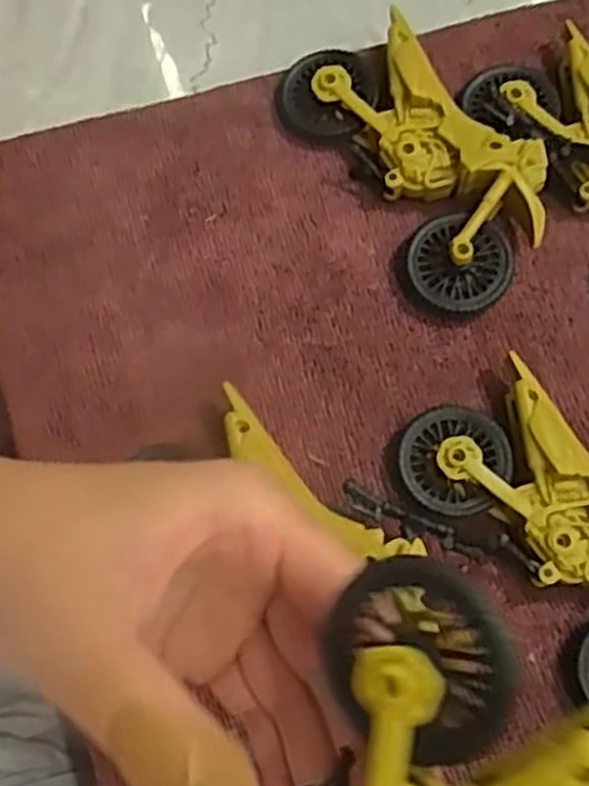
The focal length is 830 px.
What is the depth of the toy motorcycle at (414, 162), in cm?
30.0
